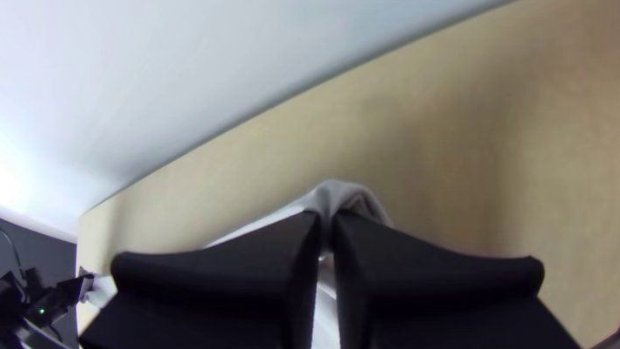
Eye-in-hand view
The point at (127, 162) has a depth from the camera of 40.6 cm.
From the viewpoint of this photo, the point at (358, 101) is 21.5 cm away.
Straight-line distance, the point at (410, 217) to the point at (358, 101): 9.5 cm.
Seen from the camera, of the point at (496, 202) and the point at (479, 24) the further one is the point at (479, 24).
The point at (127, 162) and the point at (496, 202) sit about 47.0 cm from each other.
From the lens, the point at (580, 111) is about 11.7 cm away.
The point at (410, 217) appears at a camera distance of 17.0 cm.
